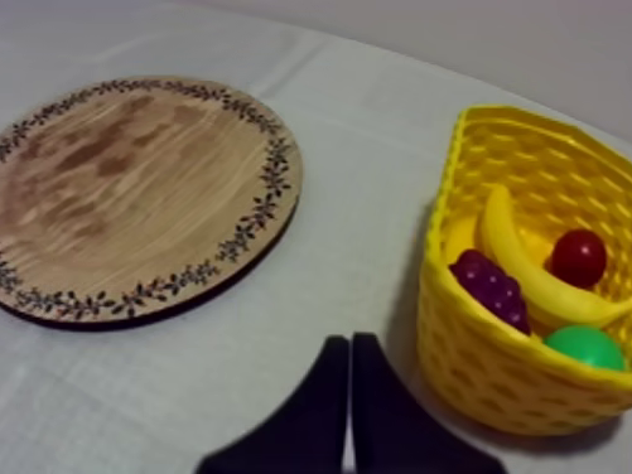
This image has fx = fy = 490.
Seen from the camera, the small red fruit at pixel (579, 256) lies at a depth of 13.0 inches.
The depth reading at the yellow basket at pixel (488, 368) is 8.7 inches.
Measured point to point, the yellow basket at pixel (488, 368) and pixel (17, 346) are 11.2 inches apart.
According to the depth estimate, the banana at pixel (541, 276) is 12.5 inches from the camera.
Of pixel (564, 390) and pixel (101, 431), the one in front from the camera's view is pixel (564, 390).
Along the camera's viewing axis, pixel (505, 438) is 10.4 inches out.
